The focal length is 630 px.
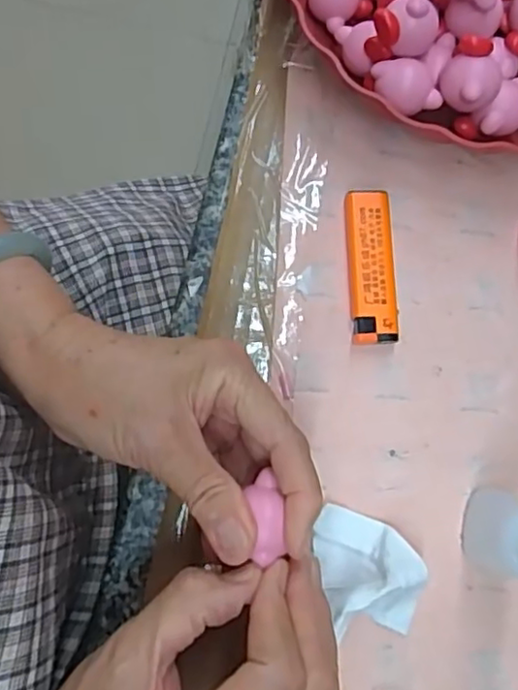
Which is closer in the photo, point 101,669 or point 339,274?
point 101,669

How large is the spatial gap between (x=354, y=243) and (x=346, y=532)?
0.142 meters

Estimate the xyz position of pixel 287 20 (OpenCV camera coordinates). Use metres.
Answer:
(0.017, -0.193, 0.347)

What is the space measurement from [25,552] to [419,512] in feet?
0.594

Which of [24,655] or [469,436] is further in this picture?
[469,436]

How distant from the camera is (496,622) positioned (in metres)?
0.317

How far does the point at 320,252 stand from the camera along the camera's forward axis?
0.335 metres

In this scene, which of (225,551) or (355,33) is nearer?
(225,551)

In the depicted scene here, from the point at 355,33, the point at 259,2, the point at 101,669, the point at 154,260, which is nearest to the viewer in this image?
the point at 101,669

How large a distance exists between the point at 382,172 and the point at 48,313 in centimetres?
19.2

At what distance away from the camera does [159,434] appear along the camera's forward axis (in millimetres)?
246

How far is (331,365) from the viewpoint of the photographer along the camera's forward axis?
326 mm

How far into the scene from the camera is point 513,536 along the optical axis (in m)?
0.272

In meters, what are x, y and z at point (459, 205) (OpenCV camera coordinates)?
(0.112, -0.080, 0.342)

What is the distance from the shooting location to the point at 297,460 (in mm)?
256

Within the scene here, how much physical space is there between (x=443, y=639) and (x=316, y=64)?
0.304 m

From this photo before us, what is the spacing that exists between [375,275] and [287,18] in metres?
0.165

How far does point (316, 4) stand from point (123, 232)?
0.202m

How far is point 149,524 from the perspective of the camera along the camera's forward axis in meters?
0.321

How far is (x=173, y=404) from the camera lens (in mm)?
253

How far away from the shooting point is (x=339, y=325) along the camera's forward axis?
12.94 inches

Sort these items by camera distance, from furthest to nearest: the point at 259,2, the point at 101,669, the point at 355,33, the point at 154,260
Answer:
1. the point at 154,260
2. the point at 259,2
3. the point at 355,33
4. the point at 101,669

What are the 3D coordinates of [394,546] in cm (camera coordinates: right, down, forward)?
(6.3, 9.0, 30.6)
